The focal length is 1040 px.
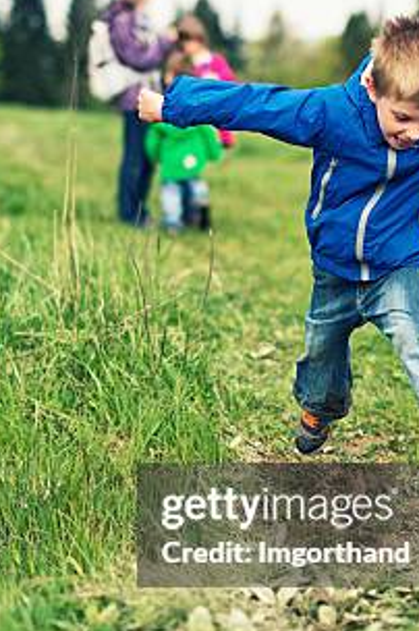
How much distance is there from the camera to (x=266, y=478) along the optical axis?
3.58m

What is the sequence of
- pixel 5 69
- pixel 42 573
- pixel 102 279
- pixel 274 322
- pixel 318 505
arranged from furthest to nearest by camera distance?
pixel 5 69, pixel 274 322, pixel 102 279, pixel 318 505, pixel 42 573

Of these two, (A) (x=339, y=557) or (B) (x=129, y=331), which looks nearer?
(A) (x=339, y=557)

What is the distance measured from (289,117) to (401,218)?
48 centimetres

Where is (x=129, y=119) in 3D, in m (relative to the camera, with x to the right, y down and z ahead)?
(-0.62, -1.54, 8.15)

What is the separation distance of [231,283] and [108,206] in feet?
10.7

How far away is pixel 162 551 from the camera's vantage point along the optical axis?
313 cm

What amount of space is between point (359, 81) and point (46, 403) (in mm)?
1494

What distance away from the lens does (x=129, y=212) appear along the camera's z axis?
26.5 feet

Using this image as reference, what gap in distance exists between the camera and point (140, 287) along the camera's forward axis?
4043 mm

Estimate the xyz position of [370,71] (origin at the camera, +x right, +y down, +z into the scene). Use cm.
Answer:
(47, -71, 301)

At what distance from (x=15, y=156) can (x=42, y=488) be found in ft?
34.8

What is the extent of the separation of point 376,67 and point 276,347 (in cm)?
223

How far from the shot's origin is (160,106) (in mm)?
2987

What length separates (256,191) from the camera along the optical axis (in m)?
11.6

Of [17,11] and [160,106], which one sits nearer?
[160,106]

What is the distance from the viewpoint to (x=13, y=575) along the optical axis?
2873mm

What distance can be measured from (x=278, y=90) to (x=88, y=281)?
1352 mm

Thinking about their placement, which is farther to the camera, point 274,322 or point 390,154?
point 274,322

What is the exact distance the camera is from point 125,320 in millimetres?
3870

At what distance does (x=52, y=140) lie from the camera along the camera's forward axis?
56.2 feet

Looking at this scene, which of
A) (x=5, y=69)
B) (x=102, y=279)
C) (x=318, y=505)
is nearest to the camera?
(x=318, y=505)

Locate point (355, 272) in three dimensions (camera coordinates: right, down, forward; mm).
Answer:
(460, -134, 3253)
